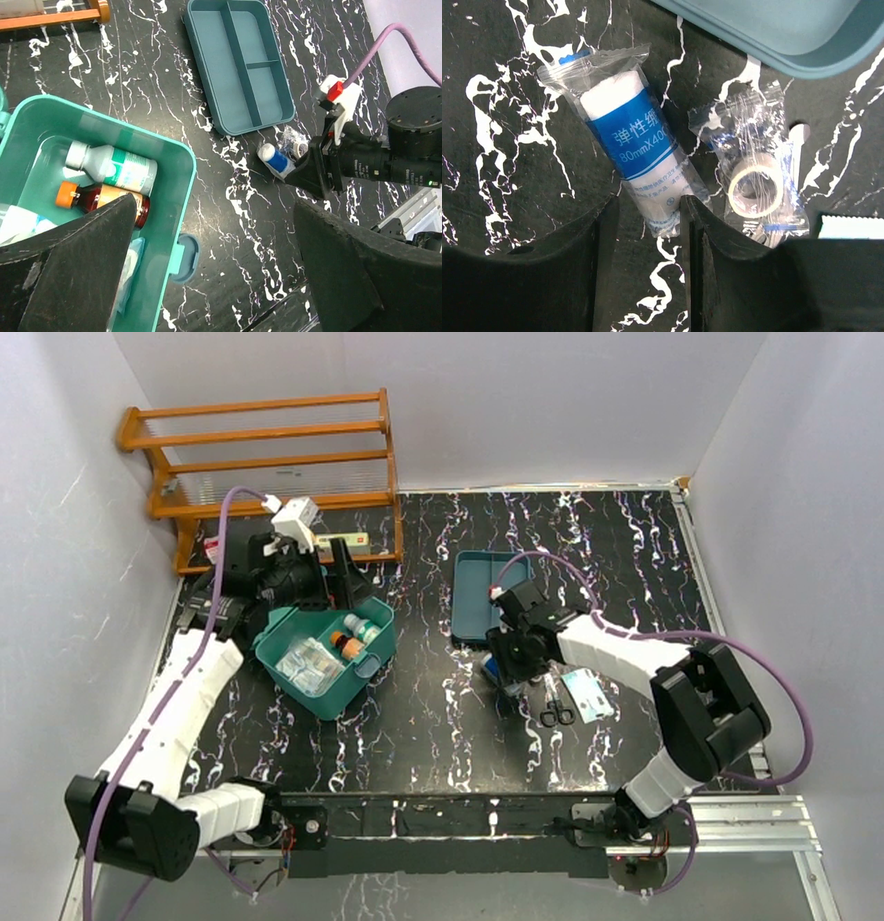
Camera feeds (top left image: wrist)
The white bottle seen at (x=114, y=165) is to the right of the end effector, true? Answer yes or no. No
how far till the fingertips are even with the white bottle seen at (x=114, y=165)
[centimeters] Roughly is fine. About 12 centimetres along the axis.
